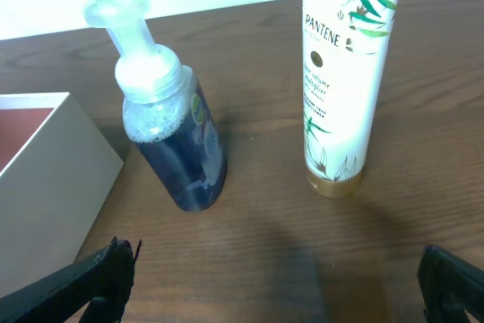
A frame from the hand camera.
If the picture were rotated 90 degrees clockwise, would the white Pantene tube near (348, 25) appear above or below the foam pump bottle near (167, 117)?
Answer: below
Which direction word would mislead someone about where the foam pump bottle near (167, 117) is relative to the white Pantene tube near (348, 25), left or right?
Answer: right
If you spun the picture half a turn, which of the white Pantene tube near (348, 25) or the foam pump bottle near (167, 117) would sit lower in the frame?
Answer: the white Pantene tube
